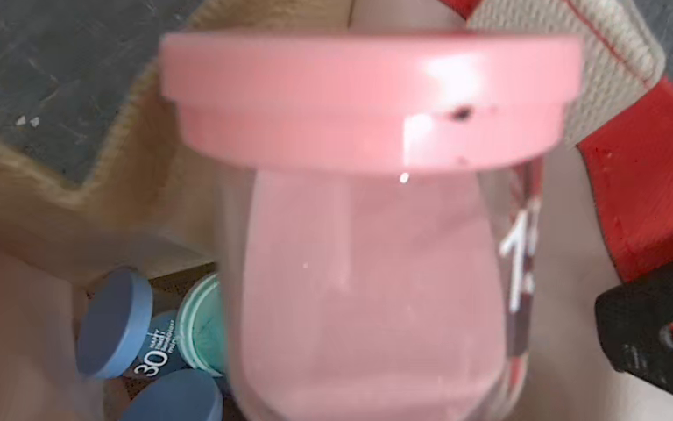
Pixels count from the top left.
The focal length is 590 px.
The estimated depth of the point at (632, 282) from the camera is 12.1 cm.
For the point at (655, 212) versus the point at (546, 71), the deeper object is the point at (655, 212).
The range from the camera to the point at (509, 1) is 12.7 cm.
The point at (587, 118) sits 12.5 cm from the camera.
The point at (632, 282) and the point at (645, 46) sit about 4.6 cm from each other.
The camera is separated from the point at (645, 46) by 11.3 cm.
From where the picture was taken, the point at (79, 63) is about 37.5 cm away.
